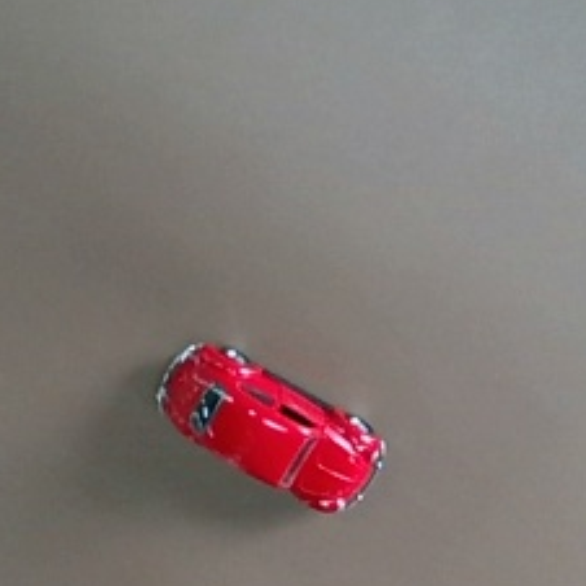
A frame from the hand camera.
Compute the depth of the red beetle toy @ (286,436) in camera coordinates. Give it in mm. roughly 457 mm
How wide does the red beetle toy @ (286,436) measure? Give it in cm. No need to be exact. roughly 5 cm
